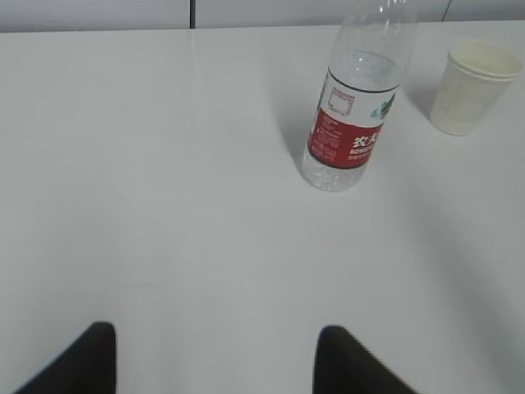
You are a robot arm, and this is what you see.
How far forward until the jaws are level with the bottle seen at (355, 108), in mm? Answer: It's 335mm.
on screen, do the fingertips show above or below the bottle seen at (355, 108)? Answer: In the image, the fingertips are below the bottle seen at (355, 108).
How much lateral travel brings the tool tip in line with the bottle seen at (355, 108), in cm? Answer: My estimate is 12cm right.
